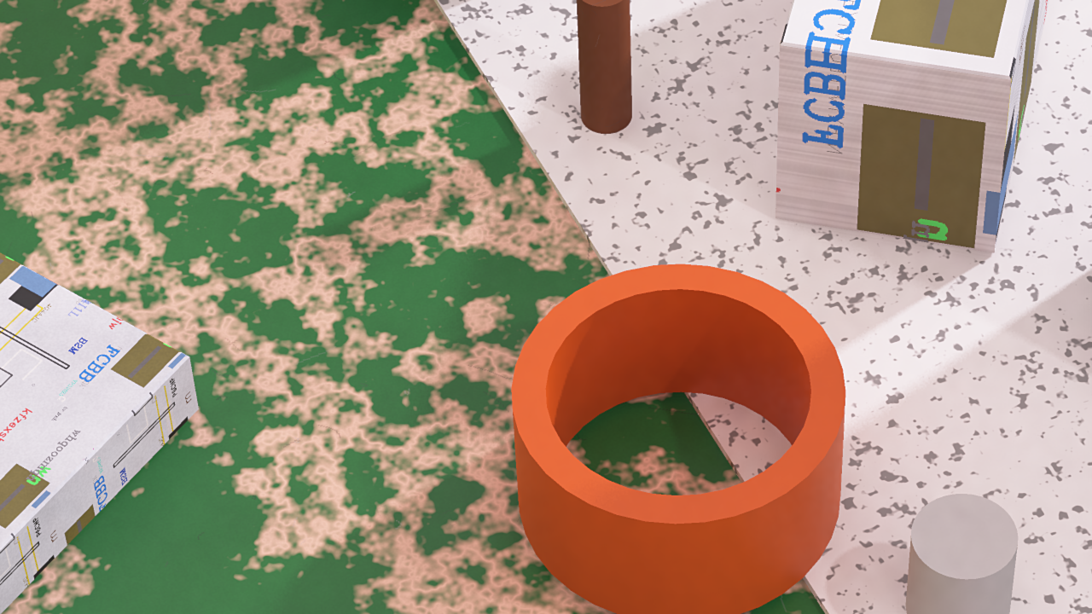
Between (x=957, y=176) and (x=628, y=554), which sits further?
(x=957, y=176)

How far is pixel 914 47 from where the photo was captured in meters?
1.045

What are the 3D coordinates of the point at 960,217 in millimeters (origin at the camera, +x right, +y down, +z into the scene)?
(128, -28, 1086)

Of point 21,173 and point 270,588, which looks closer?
point 270,588

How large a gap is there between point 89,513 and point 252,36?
0.674 feet

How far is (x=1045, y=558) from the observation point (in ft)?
3.345

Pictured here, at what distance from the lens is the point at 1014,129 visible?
1.094 metres

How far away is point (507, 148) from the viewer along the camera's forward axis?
3.727 ft

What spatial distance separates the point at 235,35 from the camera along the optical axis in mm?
1174

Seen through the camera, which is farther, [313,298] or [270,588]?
[313,298]

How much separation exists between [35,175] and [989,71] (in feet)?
1.028

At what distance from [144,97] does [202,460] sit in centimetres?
15.5

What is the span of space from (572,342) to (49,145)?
0.218m

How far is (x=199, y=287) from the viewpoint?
1102mm

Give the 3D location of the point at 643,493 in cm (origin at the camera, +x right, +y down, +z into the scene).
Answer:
(2.7, 5.2, 98.0)

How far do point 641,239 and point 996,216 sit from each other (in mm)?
112

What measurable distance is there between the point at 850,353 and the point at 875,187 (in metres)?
0.054

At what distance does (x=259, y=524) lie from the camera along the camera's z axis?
104.1cm

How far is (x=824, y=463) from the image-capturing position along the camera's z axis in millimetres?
988

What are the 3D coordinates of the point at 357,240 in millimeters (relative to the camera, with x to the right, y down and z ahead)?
(-60, -21, 1112)

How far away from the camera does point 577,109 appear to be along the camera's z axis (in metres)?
1.142
